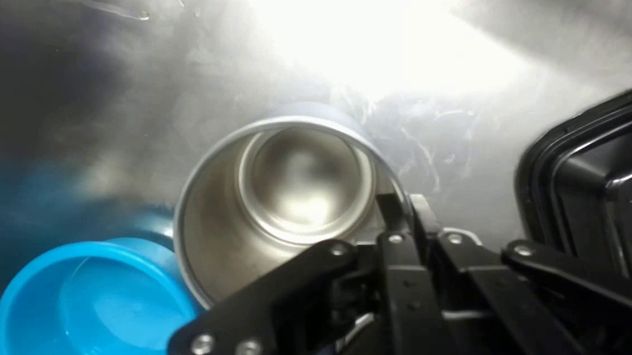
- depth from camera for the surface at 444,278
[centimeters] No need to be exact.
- Approximately 12 cm.
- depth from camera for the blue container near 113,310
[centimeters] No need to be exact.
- Approximately 26 cm.
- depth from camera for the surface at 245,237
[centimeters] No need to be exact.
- Approximately 21 cm.
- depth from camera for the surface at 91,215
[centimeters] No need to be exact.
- Approximately 26 cm.
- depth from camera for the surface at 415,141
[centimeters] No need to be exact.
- Approximately 24 cm.
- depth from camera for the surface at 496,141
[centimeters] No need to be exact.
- Approximately 23 cm.
